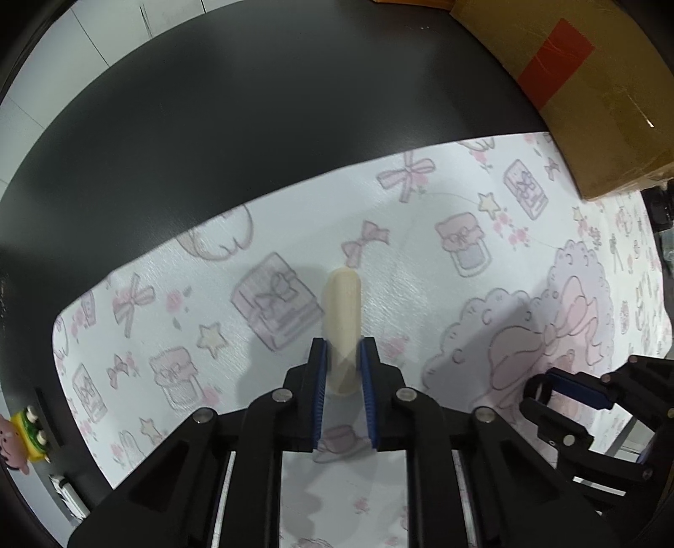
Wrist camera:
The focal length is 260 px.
In this photo, of the stick at <343, 312> and the point at <394, 415>, the more distant one is the stick at <343, 312>.
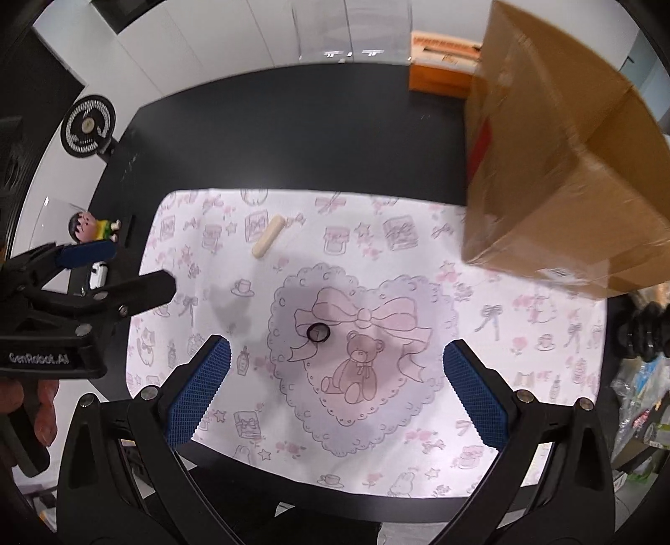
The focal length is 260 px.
In this photo, of the pale rounded stick at <268, 241> and the point at <320, 439>, the more distant one is the pale rounded stick at <268, 241>.
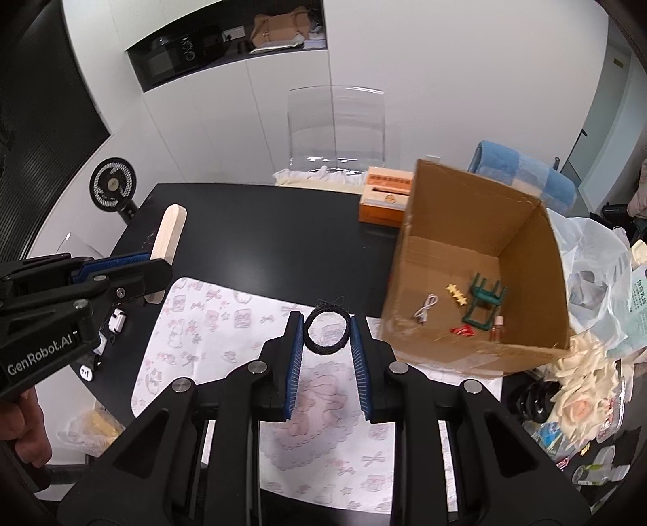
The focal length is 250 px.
In this photo, of the patterned cloth at <227, 323> and the black tabletop at <263, 242>, the more distant one is the black tabletop.
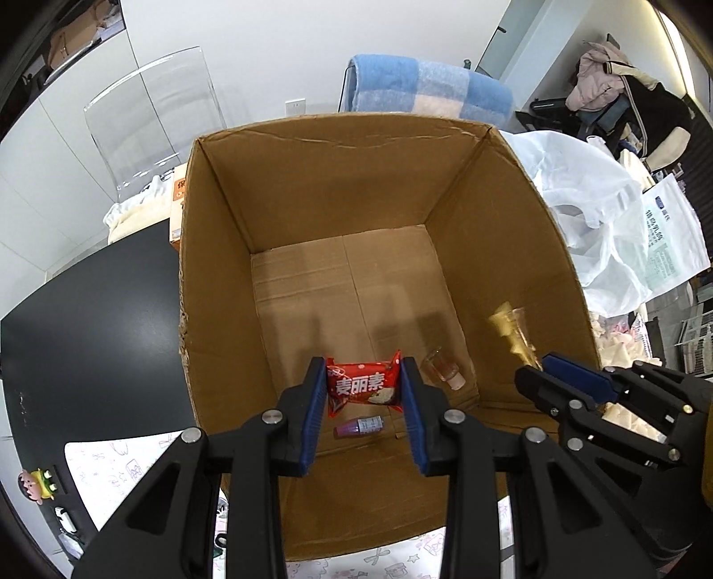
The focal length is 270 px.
In this photo, of the point at <353, 195> and the red snack packet at <362, 389>, the more distant one is the point at <353, 195>.
